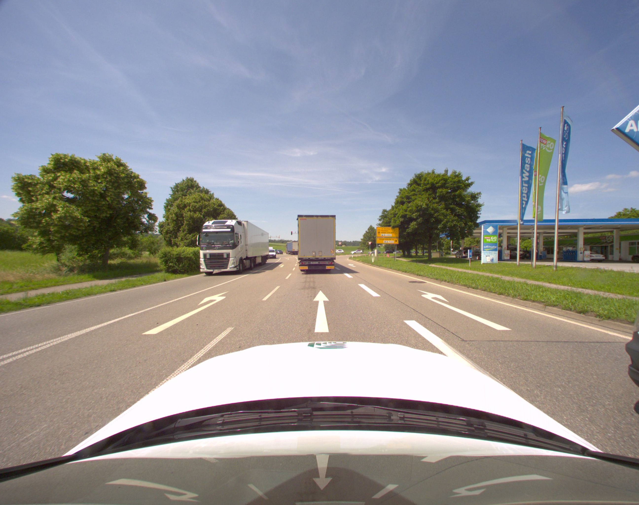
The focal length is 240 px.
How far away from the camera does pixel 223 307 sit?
6665 mm

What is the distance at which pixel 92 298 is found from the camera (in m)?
8.57

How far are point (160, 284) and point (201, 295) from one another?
17.4 feet

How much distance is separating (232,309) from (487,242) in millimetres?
24734

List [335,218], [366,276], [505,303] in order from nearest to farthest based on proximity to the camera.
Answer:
[505,303] → [366,276] → [335,218]

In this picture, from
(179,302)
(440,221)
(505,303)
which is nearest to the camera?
(505,303)

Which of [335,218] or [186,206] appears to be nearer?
[335,218]

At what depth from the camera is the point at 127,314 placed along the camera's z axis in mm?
6105

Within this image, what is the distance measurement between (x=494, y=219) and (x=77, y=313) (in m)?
38.6

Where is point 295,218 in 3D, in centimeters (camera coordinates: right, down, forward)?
(-183, -207, 1548)

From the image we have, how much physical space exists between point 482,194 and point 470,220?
3.00 meters

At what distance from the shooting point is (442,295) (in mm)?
8246

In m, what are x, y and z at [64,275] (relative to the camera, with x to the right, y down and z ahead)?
(-16.12, 1.48, 14.84)

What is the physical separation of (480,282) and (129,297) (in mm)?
13009

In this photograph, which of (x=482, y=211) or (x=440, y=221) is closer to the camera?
(x=440, y=221)

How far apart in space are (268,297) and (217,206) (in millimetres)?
30882

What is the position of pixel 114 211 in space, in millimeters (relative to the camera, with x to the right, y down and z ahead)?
(-15922, -2957, 18170)

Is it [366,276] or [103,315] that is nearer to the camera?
[103,315]

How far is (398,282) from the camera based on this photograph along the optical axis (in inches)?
453

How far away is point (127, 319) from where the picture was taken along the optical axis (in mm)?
5540

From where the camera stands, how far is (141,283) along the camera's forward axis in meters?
12.1

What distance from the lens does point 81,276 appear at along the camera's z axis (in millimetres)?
14524

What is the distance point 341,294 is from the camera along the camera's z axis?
851cm
